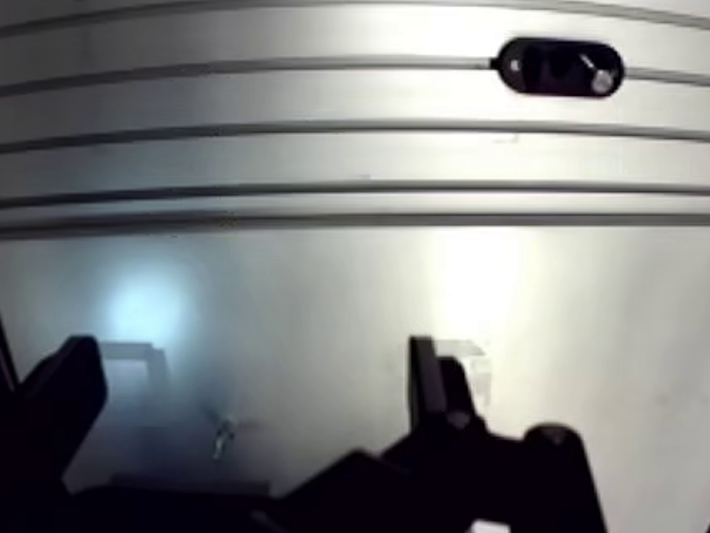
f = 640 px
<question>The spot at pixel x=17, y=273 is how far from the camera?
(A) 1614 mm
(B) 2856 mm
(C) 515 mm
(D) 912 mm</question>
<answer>(C) 515 mm</answer>
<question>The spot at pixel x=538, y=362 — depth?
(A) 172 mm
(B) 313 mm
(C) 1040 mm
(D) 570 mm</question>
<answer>(D) 570 mm</answer>
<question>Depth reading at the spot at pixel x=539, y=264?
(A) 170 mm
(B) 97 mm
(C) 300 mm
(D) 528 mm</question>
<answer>(D) 528 mm</answer>
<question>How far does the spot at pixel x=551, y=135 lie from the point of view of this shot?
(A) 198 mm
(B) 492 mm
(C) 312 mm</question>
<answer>(B) 492 mm</answer>
